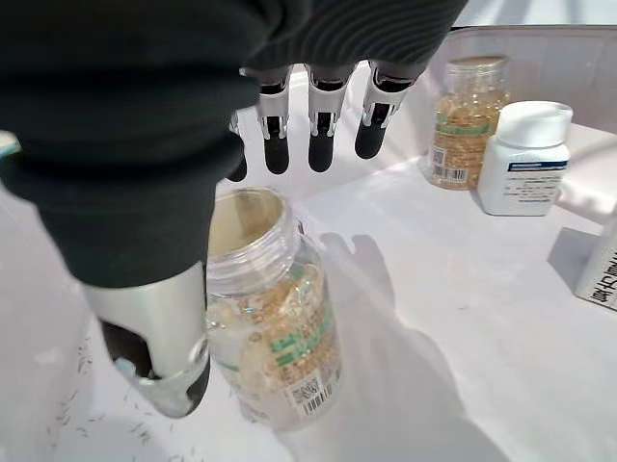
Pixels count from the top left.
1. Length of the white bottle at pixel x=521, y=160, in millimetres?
74 mm.
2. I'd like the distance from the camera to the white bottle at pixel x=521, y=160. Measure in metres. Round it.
0.19 m.
